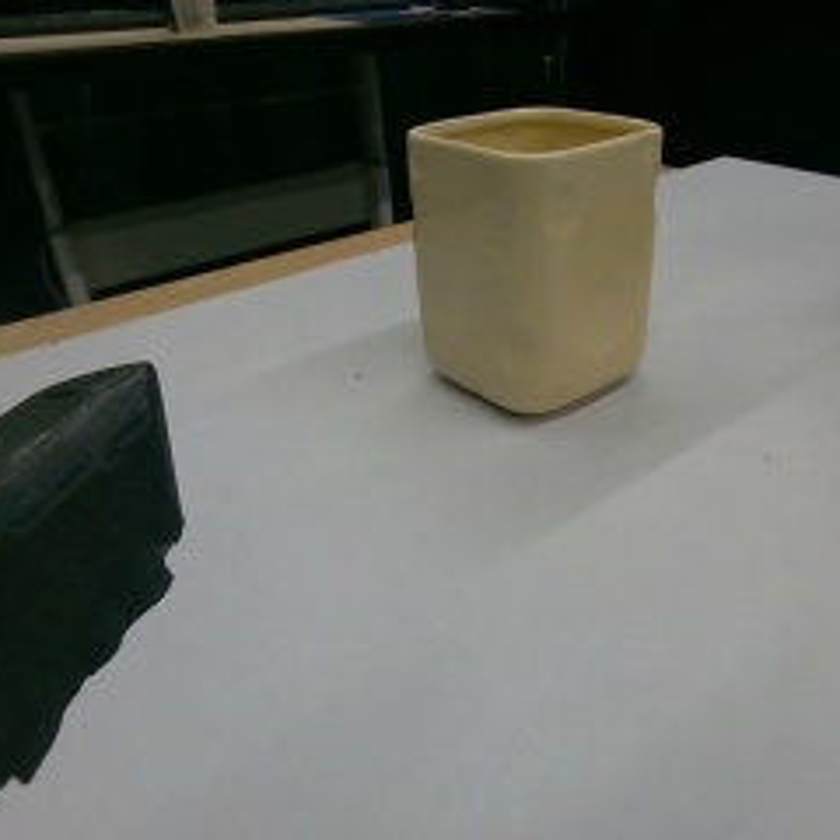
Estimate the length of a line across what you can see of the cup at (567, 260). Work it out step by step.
True size ≈ 9.7 cm
Opposite edges: (418, 260), (652, 260)
Apparent size = 652 − 418 = 234 px
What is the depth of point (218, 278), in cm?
51.2
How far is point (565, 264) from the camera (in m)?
0.28
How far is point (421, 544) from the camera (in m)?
0.25
